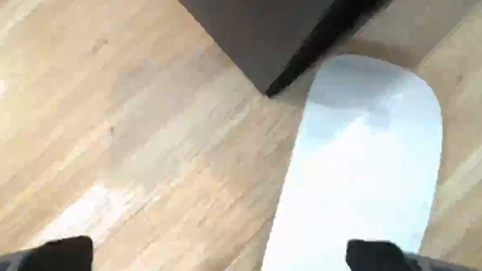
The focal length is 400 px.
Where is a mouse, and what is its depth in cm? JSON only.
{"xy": [354, 193], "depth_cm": 14.9}
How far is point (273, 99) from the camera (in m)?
0.17
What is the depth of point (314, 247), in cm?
15.0
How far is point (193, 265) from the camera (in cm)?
16.4
